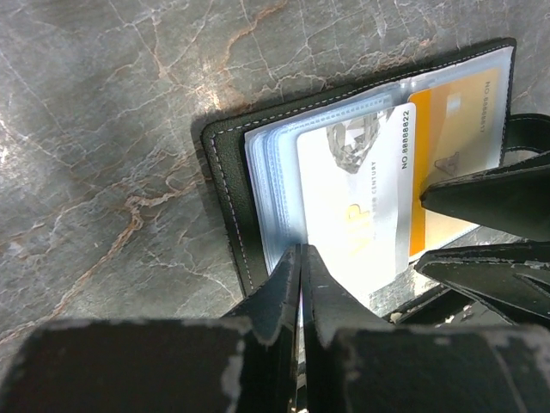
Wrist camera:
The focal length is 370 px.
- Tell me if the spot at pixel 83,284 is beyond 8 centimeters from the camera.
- yes
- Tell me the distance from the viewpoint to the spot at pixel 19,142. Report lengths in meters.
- roughly 0.105 meters
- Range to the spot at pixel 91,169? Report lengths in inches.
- roughly 4.5 inches
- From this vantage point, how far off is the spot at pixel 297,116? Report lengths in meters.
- roughly 0.128 meters
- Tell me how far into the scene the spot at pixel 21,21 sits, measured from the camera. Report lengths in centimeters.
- roughly 9.6 centimeters
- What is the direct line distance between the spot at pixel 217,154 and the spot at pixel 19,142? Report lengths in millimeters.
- roughly 53 millimeters
